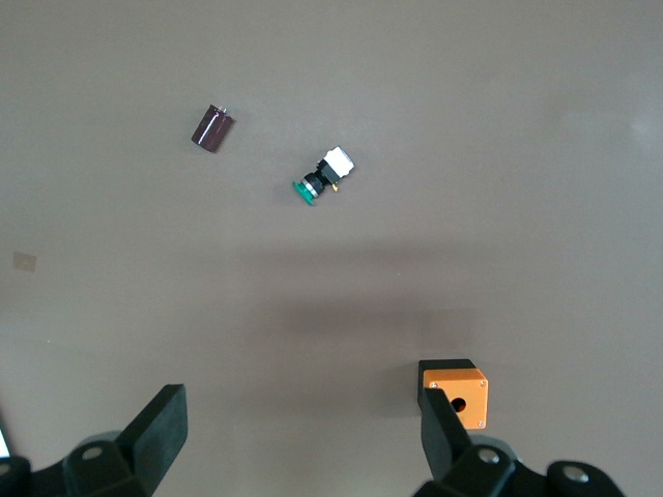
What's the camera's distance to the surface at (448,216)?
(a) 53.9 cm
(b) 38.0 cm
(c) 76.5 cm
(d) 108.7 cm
a
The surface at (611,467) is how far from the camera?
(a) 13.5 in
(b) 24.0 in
b
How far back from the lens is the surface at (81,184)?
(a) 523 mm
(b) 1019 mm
a
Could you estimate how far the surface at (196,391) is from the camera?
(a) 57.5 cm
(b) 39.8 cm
a
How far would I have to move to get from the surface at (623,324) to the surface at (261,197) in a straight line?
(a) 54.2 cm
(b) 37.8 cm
a
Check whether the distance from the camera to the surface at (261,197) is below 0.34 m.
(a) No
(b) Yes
a
